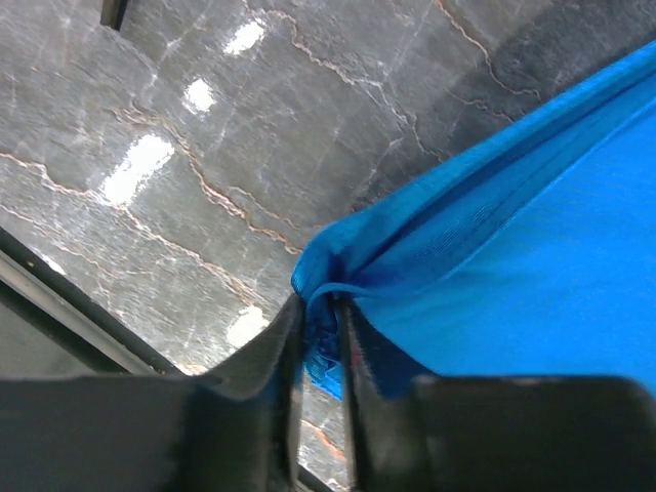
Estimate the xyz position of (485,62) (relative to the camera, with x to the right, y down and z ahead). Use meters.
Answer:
(0.052, -0.060, 0.129)

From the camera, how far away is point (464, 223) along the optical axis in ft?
0.45

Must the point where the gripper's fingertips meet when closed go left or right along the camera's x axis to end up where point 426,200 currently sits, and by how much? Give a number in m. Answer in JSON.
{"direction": "right", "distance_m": 0.035}

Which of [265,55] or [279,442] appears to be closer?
[279,442]

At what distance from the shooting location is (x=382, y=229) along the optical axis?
0.14m

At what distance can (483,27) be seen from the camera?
0.13 meters

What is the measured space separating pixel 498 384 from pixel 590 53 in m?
0.14

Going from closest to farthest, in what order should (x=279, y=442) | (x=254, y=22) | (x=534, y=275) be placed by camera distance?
(x=279, y=442) → (x=254, y=22) → (x=534, y=275)

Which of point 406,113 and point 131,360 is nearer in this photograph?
point 406,113

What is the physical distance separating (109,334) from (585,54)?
19.8 cm

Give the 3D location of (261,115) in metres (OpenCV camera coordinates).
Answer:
(-0.021, -0.044, 0.132)

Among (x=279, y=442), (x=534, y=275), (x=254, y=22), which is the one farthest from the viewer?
(x=534, y=275)

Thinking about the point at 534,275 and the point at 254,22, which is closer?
the point at 254,22

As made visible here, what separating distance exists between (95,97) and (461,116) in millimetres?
121

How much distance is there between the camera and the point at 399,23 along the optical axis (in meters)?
0.12

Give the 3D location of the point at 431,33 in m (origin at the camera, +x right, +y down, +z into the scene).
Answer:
(0.033, -0.068, 0.126)

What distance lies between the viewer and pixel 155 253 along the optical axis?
0.15m

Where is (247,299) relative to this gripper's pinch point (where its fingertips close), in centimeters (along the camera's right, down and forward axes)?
(-2.8, -0.1, 0.4)

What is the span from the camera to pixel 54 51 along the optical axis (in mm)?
124

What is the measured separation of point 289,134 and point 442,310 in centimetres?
8.3

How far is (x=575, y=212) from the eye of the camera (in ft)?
0.45

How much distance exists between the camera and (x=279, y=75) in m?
0.13

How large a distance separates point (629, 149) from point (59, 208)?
0.20 m

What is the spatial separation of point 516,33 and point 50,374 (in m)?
0.21

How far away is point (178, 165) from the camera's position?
137 mm

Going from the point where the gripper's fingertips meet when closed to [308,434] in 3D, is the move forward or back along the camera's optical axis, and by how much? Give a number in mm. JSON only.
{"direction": "forward", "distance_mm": 25}

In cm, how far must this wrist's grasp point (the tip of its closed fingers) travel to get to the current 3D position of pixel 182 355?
6.1
